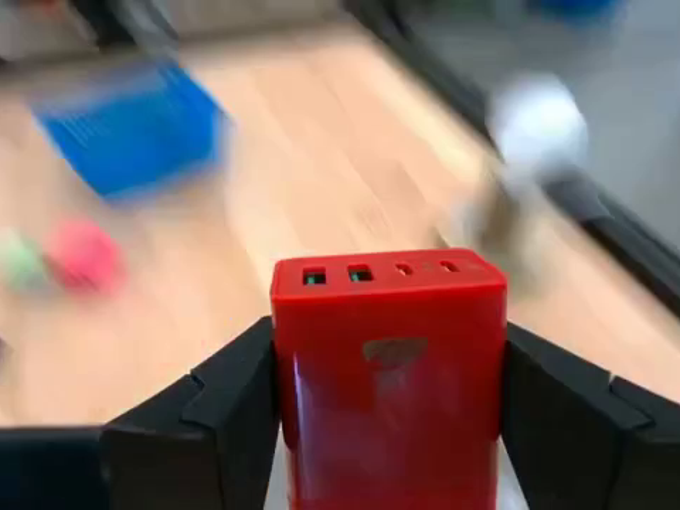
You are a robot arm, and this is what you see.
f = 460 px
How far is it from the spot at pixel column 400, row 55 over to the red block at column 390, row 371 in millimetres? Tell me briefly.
About 646 millimeters apart.
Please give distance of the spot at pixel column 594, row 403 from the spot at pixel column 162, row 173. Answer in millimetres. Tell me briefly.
Roughly 451 millimeters in a straight line.
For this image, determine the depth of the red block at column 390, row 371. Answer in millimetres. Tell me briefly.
Roughly 86 millimeters from the viewpoint.
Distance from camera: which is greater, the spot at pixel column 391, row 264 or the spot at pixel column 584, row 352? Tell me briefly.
I think the spot at pixel column 584, row 352.
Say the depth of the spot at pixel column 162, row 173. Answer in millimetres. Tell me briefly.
The depth is 451 millimeters.
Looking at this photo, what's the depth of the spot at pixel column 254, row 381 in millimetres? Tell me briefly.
Roughly 75 millimeters from the viewpoint.
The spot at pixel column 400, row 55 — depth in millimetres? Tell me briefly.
651 millimeters or so.
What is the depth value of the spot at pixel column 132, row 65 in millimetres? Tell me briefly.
Roughly 621 millimeters from the viewpoint.
